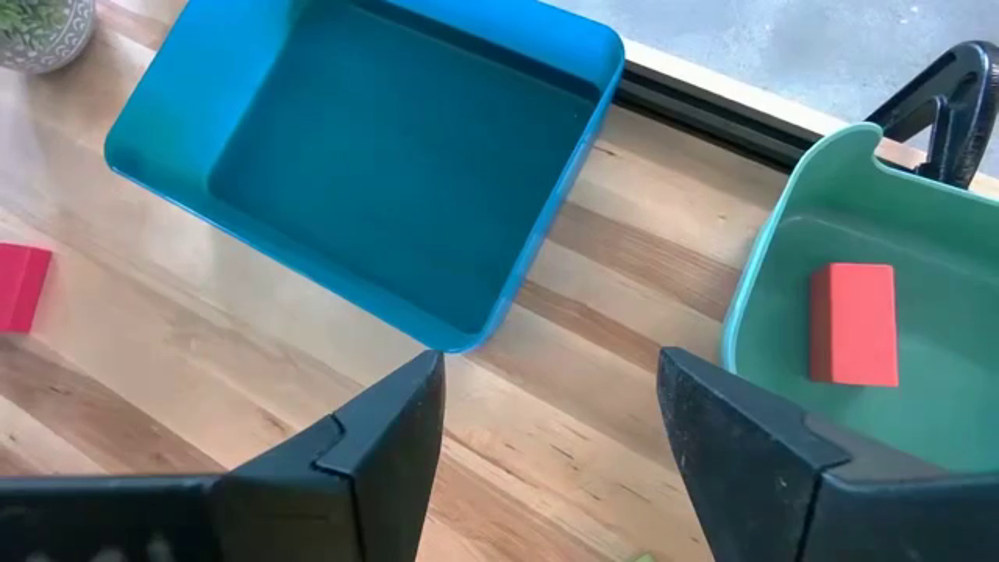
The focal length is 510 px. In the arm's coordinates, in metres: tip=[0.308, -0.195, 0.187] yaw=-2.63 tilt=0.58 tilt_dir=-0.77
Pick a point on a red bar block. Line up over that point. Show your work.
Red bar block: pixel (854, 336)
Going straight down, the gripper lands at: (588, 378)
Gap right in the image ≈ 0.133 m
Gap up in the image ≈ 0.020 m
Image right, in the arm's axes = (cos(yaw), sin(yaw)) = (cos(-2.63), sin(-2.63)) = (-0.872, -0.490)
Image up, in the arm's axes = (-sin(yaw), cos(yaw)) = (0.490, -0.872)
Move = gap right × image right + gap up × image up = 0.133 × (-0.872, -0.490) + 0.020 × (0.490, -0.872) = (-0.106, -0.083) m
Goal = tip + move = (0.308, -0.195) + (-0.106, -0.083) = (0.202, -0.278) m
Distance to move = √((-0.106)² + (-0.083)²) = 0.135 m
Lined up to begin with (within 0.02 m)? 0.135 ≥ 0.02, so no
